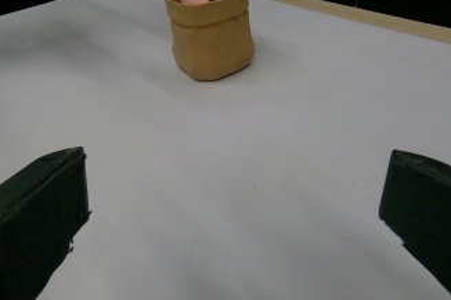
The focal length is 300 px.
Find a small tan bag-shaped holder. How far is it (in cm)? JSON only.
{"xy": [210, 26], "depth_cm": 26.7}
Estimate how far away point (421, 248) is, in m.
0.071
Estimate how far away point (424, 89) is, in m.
0.261
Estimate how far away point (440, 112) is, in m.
0.237
